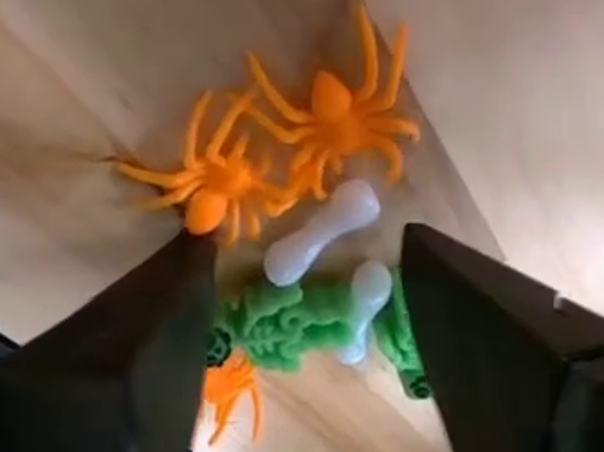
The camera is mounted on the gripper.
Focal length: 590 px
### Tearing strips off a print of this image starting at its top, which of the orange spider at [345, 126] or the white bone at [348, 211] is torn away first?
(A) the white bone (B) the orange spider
(B)

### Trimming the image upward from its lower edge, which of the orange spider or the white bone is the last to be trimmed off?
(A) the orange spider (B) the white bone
(A)

